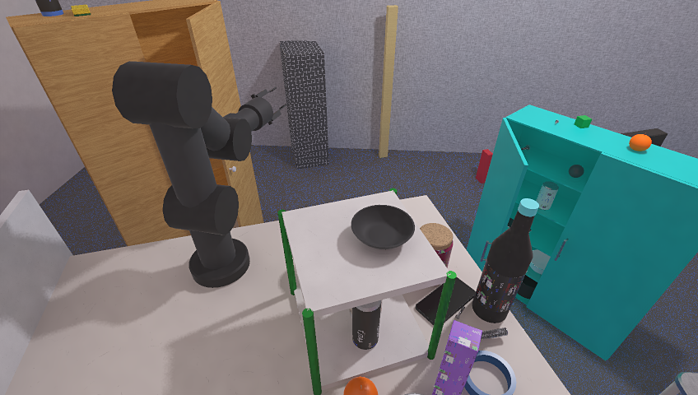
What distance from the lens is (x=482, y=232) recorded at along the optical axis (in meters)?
1.770

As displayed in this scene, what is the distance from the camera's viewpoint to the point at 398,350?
71.6 centimetres

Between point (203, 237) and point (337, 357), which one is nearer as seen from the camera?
point (337, 357)

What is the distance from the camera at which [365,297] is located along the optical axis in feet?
1.776

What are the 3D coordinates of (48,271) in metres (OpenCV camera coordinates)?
(-0.706, 0.173, 0.848)

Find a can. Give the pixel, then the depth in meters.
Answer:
[366, 325], 0.662 meters

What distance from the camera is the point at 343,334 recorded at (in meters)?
0.744

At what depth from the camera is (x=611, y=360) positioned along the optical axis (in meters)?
1.688

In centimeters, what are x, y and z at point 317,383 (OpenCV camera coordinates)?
(-5.6, 32.8, 63.5)

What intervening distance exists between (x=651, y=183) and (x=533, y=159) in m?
0.474

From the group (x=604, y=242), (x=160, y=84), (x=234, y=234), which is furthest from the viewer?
(x=604, y=242)

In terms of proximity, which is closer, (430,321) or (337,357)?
(337,357)

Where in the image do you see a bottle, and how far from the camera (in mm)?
[505,267], 681 mm

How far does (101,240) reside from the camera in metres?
2.336

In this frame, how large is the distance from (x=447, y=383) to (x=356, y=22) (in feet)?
8.454

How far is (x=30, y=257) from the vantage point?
79.7cm

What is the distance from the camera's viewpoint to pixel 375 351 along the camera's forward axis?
71.4cm

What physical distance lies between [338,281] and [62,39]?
1.475 m

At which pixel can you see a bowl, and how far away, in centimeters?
[383,226], 65.9 centimeters

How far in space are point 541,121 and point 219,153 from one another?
134.7cm
